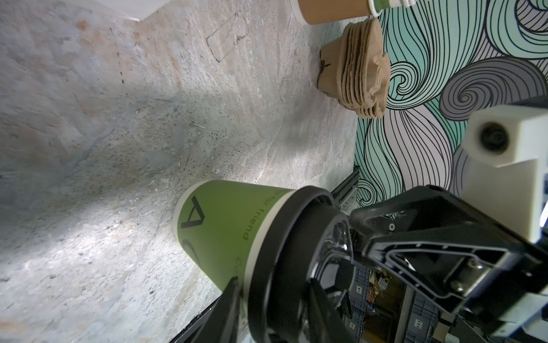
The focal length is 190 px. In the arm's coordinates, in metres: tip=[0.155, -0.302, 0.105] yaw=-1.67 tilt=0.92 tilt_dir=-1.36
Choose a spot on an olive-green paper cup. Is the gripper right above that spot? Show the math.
Olive-green paper cup: pixel (225, 226)
Going straight down, the gripper lands at: (221, 258)
Gap right in the image ≈ 0.002 m
Gap up in the image ≈ 0.019 m
Image right, in the arm's axes = (cos(yaw), sin(yaw)) = (cos(-1.67), sin(-1.67)) = (-0.099, -0.995)
Image up, in the arm's axes = (-sin(yaw), cos(yaw)) = (0.995, -0.099)
Move = gap right × image right + gap up × image up = 0.002 × (-0.099, -0.995) + 0.019 × (0.995, -0.099) = (0.019, -0.004) m
Goal = tip + move = (0.155, -0.302) + (0.019, -0.004) = (0.174, -0.306) m
Length of the move = √(0.019² + (-0.004)²) = 0.019 m
Lined up (within 0.02 m)? 0.019 < 0.02, so yes
